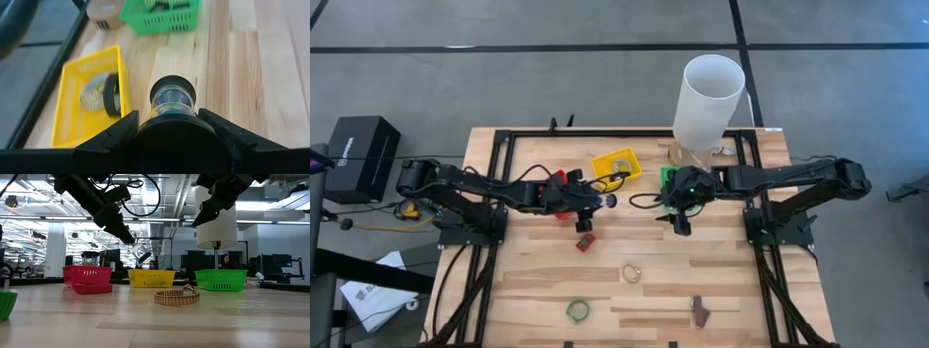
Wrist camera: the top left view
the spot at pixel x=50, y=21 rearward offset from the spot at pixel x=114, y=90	2.077 meters
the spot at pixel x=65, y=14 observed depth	2.295 meters
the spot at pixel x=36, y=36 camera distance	2.250 meters
